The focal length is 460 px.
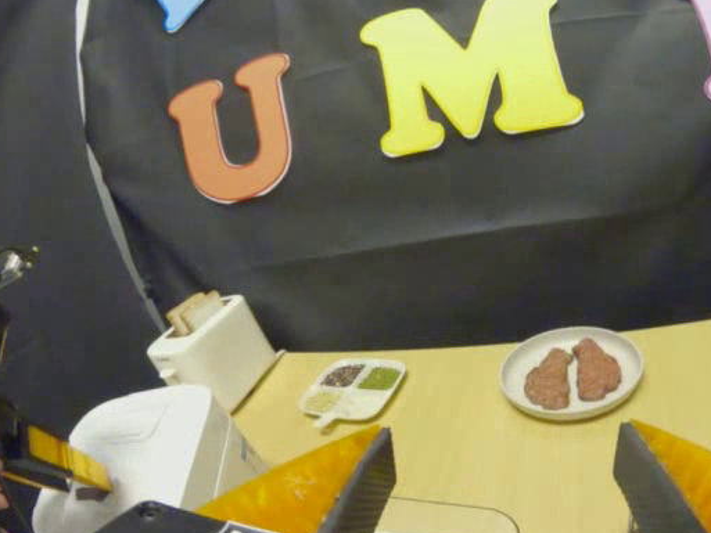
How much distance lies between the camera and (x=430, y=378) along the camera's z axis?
665 millimetres

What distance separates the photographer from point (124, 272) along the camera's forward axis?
922 mm

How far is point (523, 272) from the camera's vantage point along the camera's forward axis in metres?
0.73

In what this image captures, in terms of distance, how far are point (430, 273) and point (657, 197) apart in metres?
0.43

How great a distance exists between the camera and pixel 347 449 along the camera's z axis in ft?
0.45

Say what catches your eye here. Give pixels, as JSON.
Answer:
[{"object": "cooker", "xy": [140, 446]}]

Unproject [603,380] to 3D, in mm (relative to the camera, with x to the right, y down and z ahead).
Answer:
(307, 170, 486)

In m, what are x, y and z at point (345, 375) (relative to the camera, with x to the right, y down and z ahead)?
(-0.023, 0.205, 0.728)

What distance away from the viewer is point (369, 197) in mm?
802

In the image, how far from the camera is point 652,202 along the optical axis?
0.60 metres

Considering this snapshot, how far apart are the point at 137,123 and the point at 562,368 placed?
1.00 metres

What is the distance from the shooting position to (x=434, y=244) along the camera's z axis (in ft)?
2.55

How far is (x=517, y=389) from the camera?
544 mm

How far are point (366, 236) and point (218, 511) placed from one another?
2.442 ft

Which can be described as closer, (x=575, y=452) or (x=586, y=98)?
(x=575, y=452)

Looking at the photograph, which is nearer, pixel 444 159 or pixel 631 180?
pixel 631 180

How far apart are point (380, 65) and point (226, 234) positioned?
0.50m

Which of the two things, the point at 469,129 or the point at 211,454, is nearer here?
the point at 211,454
